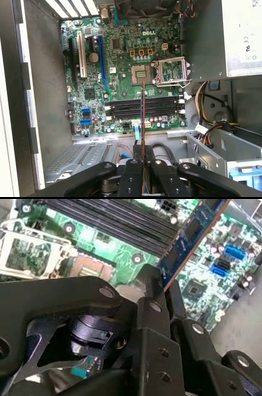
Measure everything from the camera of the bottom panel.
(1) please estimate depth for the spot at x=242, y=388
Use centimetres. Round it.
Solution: 9 centimetres
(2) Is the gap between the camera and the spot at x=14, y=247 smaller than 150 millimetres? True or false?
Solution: False
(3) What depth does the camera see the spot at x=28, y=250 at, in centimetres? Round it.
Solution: 34 centimetres
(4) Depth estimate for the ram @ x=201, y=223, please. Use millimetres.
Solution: 140 millimetres
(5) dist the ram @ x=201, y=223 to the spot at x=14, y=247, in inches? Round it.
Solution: 10 inches
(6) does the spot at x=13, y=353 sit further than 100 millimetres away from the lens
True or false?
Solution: False
